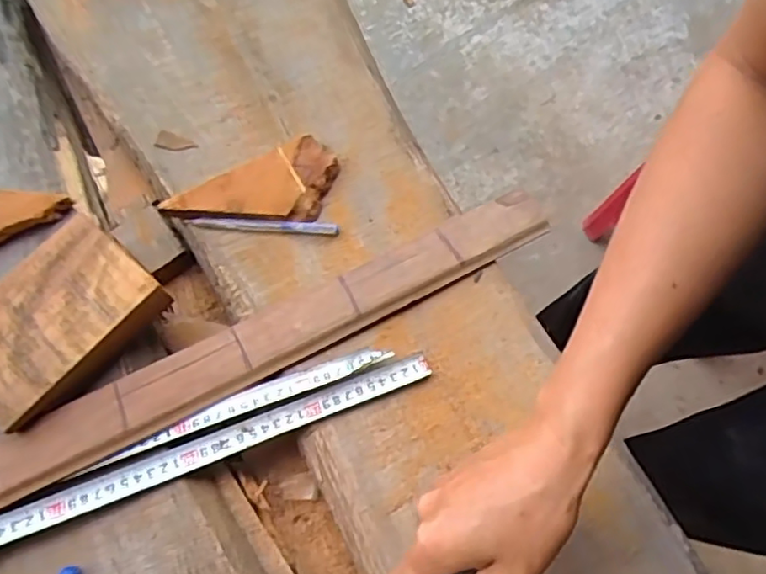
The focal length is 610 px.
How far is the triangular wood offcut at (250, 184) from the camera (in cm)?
56.3
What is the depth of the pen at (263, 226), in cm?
54.8
